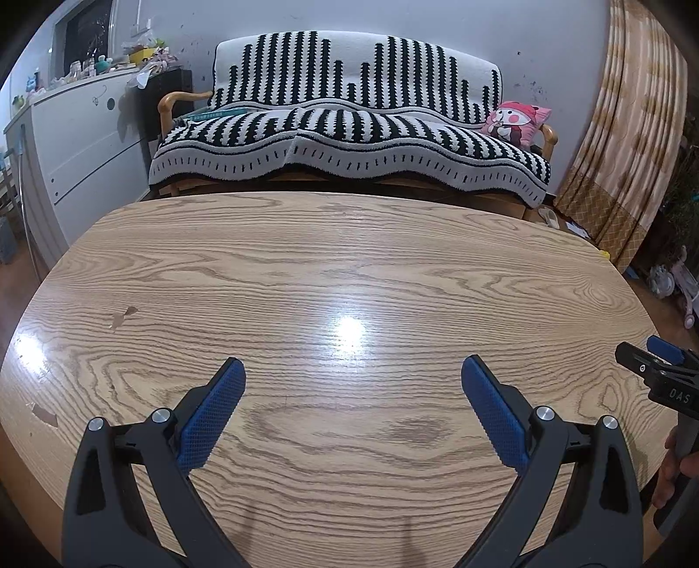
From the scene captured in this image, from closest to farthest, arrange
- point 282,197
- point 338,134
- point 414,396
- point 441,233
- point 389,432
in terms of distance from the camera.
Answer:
point 389,432 → point 414,396 → point 441,233 → point 282,197 → point 338,134

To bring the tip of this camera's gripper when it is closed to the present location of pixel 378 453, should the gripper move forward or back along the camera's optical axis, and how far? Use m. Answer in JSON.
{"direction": "forward", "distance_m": 0.036}

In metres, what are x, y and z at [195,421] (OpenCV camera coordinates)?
(-0.048, 0.043, 0.065)

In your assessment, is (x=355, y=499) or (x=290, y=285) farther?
(x=290, y=285)

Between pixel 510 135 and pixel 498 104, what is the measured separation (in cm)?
44.1

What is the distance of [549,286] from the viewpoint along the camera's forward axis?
1.042ft

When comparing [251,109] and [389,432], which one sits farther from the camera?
[251,109]

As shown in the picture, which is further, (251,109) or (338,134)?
(251,109)

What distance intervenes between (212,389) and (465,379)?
0.10 metres

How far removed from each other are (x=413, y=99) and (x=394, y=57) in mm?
266

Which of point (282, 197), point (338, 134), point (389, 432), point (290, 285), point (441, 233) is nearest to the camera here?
point (389, 432)

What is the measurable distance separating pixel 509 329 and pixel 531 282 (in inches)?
4.54

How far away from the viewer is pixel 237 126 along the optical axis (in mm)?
771

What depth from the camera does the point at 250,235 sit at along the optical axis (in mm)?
343

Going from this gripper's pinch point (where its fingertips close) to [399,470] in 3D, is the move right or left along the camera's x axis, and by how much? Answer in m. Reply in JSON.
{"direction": "right", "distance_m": 0.036}

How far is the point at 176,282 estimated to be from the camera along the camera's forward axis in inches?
10.62

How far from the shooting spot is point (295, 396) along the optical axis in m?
0.20

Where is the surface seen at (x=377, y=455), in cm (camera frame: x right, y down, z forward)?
(2.0, 12.5, 16.6)

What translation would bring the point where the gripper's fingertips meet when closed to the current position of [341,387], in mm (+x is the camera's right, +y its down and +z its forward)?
(-6, 49, 75)

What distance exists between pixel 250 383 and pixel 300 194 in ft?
1.09

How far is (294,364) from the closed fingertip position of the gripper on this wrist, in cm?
10.4

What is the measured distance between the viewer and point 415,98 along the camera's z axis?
3.632ft

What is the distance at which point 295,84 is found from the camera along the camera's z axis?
1.05m

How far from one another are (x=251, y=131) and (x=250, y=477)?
3.106 ft

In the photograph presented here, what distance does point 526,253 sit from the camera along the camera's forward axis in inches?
14.69

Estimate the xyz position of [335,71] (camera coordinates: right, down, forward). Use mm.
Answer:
(-72, -1061, 1039)

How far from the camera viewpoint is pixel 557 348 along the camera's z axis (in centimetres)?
23.9
